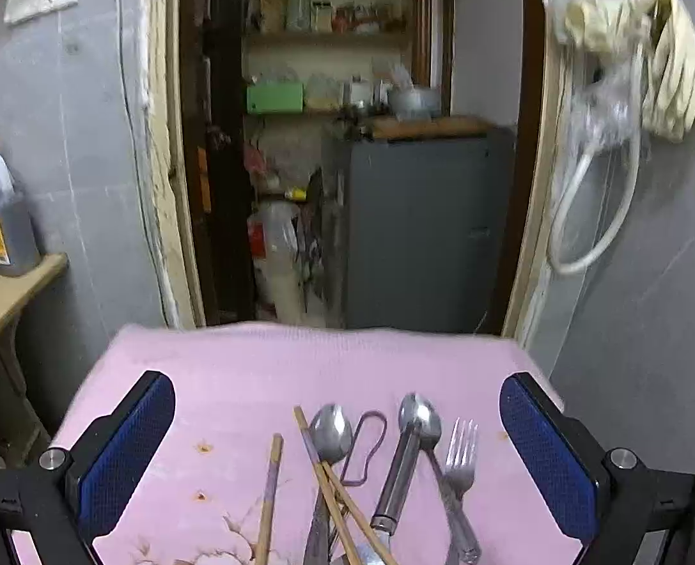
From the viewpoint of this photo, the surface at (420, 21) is 1506 mm away.
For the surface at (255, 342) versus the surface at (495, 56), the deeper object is the surface at (495, 56).
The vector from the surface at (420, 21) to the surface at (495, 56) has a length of 636 mm.
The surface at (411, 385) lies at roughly 383 mm from the camera.
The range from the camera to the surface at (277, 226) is 1580 mm.
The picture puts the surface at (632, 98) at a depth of 435 mm.
